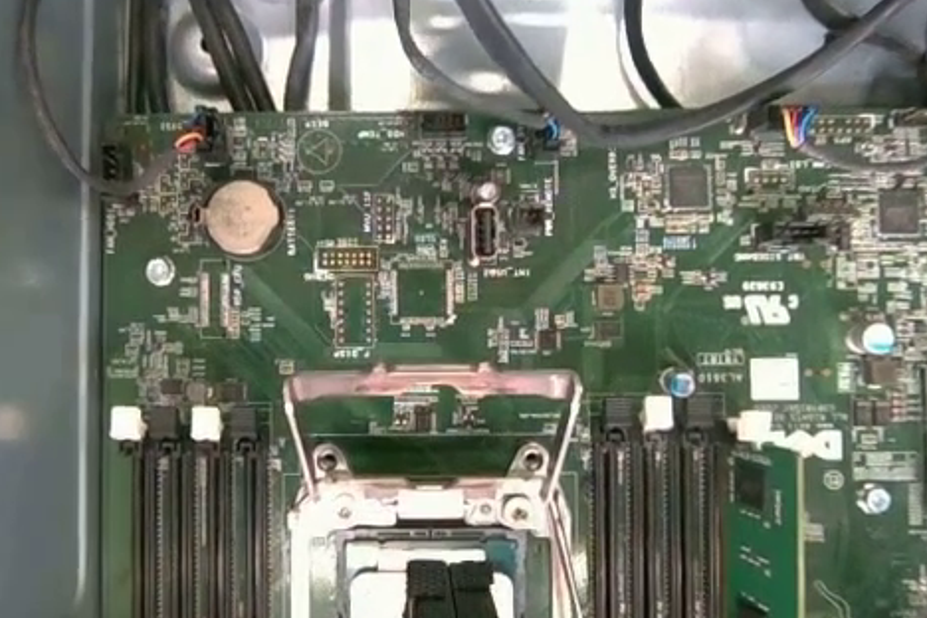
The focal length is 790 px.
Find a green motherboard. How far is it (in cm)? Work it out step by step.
Pixel: (716, 278)
Endpoints: (110, 407), (926, 431)
Apparent size = √((926 - 110)² + (431 - 407)²) = 816 px
Actual size ≈ 22.3 cm
Distance from the camera = focal length · actual size / apparent size = 790 · 22.3 / 816 = 21.6 cm
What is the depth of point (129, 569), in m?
0.21
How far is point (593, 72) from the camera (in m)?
0.23
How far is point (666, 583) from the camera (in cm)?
21.1
